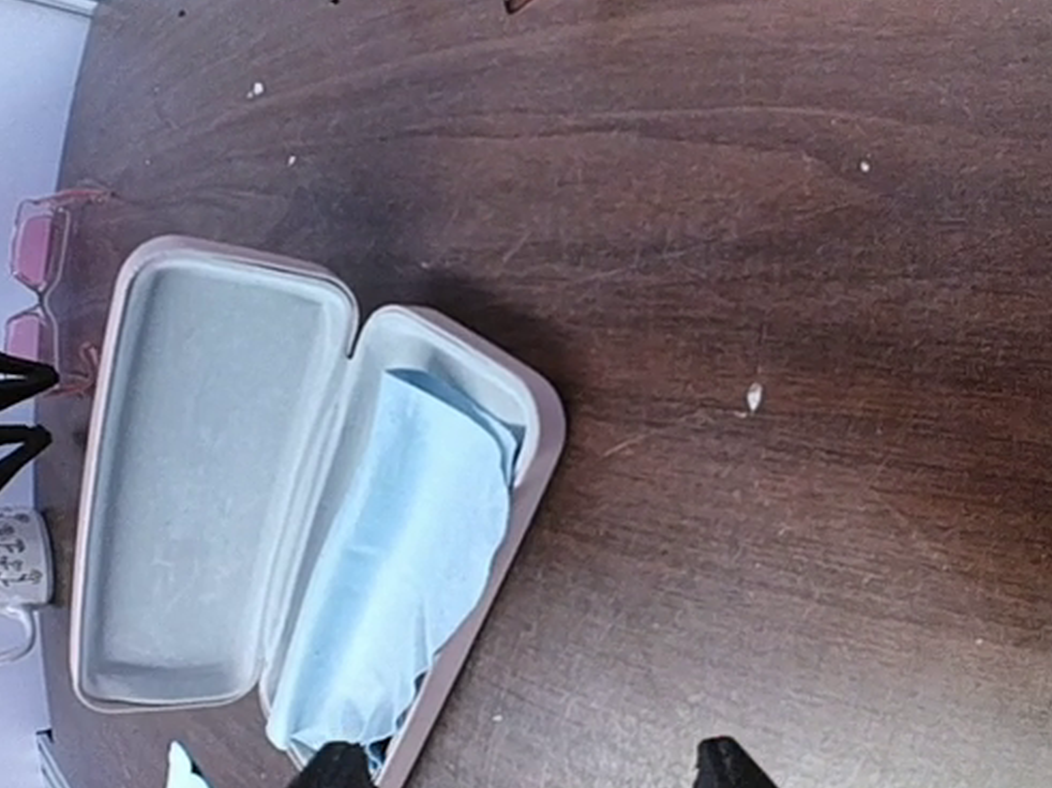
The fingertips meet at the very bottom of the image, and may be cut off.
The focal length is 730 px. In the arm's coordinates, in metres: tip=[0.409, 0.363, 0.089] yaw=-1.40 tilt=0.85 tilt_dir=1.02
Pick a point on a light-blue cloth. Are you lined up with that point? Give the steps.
Light-blue cloth: pixel (403, 568)
Spot straight below the gripper: (741, 660)
Offset right in the image: about -0.097 m
Offset up in the image: about 0.015 m
Image right, in the arm's axes = (cos(yaw), sin(yaw)) = (cos(-1.40), sin(-1.40)) = (0.170, -0.985)
Image up, in the arm's axes = (-sin(yaw), cos(yaw)) = (0.985, 0.170)
Move = offset right * image right + offset up * image up = -0.097 * (0.170, -0.985) + 0.015 * (0.985, 0.170) = (-0.002, 0.098) m
Target = tip + move = (0.409, 0.363) + (-0.002, 0.098) = (0.407, 0.461) m
Length of the move = sqrt((-0.002)^2 + 0.098^2) = 0.098 m
Lined up (within 0.02 m)? 0.098 >= 0.02, so no
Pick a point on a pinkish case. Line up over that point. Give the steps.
Pinkish case: pixel (241, 371)
Spot straight below the gripper: (741, 660)
Offset right in the image: about -0.118 m
Offset up in the image: about 0.070 m
Image right, in the arm's axes = (cos(yaw), sin(yaw)) = (cos(-1.40), sin(-1.40)) = (0.170, -0.985)
Image up, in the arm's axes = (-sin(yaw), cos(yaw)) = (0.985, 0.170)
Move = offset right * image right + offset up * image up = -0.118 * (0.170, -0.985) + 0.070 * (0.985, 0.170) = (0.049, 0.128) m
Target = tip + move = (0.409, 0.363) + (0.049, 0.128) = (0.458, 0.491) m
Length of the move = sqrt(0.049^2 + 0.128^2) = 0.137 m
Lined up to begin with (within 0.02 m)? 0.137 >= 0.02, so no
